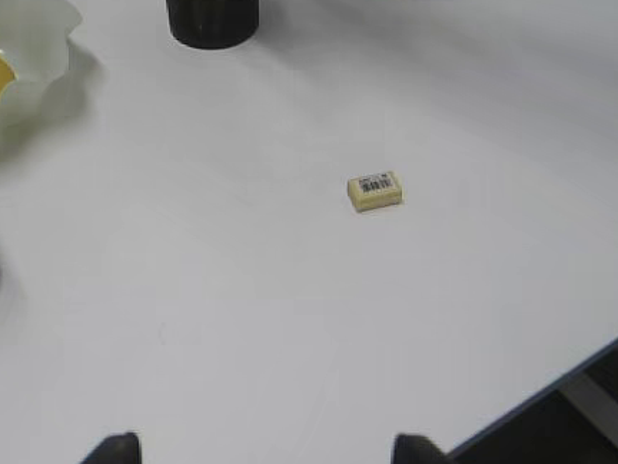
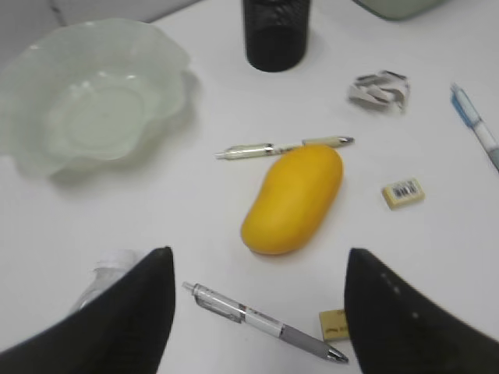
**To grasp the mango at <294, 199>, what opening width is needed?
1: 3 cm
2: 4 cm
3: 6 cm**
3

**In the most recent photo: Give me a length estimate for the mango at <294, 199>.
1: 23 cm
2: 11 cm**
2

